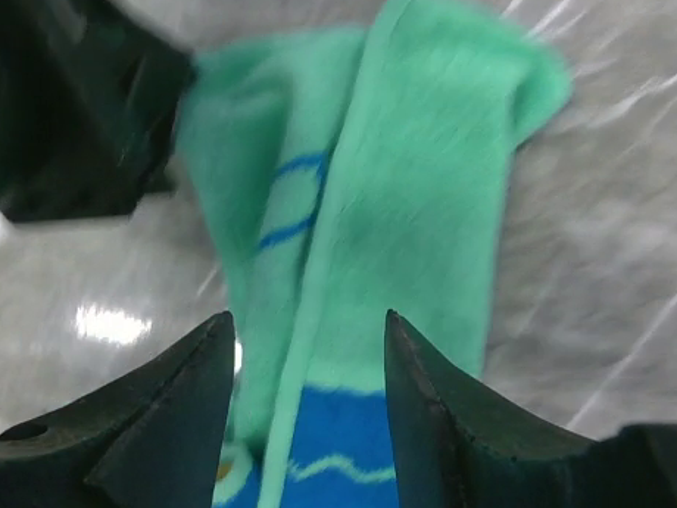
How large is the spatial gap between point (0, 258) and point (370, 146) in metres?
0.177

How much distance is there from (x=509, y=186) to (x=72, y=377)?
20.8cm

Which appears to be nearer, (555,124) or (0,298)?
(555,124)

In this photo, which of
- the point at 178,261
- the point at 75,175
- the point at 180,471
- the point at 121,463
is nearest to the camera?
the point at 121,463

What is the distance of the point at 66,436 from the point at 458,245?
169 mm

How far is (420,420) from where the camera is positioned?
0.294ft

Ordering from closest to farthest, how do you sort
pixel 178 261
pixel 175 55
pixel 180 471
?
pixel 180 471, pixel 175 55, pixel 178 261

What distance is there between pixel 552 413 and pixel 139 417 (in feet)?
0.634

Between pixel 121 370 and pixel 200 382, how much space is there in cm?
16.6

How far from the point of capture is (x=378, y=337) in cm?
22.3

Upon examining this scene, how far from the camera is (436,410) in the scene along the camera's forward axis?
8.6cm

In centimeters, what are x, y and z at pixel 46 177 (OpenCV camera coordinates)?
(-7.9, -2.1, 15.5)

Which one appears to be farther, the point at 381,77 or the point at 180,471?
the point at 381,77

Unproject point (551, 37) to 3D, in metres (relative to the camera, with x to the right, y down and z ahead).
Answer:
(0.082, -0.083, 0.224)

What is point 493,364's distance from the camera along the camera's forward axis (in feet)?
0.770

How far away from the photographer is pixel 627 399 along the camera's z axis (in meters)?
0.228

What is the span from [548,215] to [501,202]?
2.6 centimetres

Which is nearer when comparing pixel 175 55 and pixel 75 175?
pixel 75 175

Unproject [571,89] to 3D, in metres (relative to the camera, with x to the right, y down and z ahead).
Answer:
(0.090, -0.063, 0.224)

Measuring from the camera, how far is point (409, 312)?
8.77 inches

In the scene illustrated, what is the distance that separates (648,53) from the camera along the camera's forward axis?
219 millimetres

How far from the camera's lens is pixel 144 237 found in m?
0.251

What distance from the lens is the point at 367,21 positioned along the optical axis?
0.232 m
